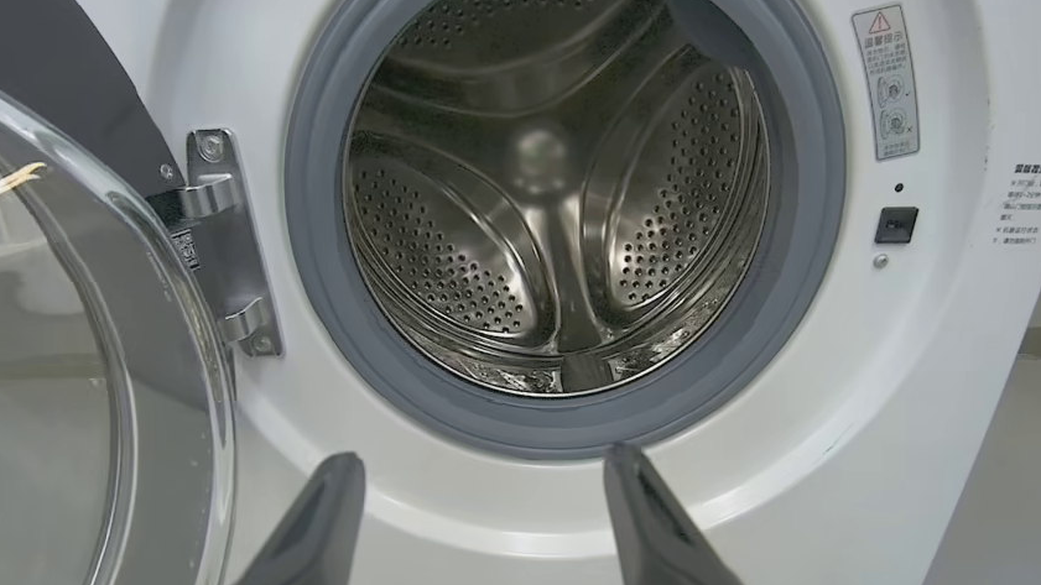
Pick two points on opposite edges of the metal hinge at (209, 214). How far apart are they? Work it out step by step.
Real size ≈ 12.1 cm
Endpoints: (190, 134), (241, 348)
Size in pixels = √((241 − 190)² + (348 − 134)²) = 220 px
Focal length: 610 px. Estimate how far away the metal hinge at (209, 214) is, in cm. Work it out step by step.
Depth = focal length × real size / size in pixels = 610 × 12.1 / 220 = 33.5 cm
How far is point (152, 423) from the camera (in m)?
0.27
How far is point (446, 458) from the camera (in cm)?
43.6
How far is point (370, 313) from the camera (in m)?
0.39
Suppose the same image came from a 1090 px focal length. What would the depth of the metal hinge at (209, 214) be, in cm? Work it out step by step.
Depth = focal length × real size / size in pixels = 1090 × 12.1 / 220 = 60.0 cm
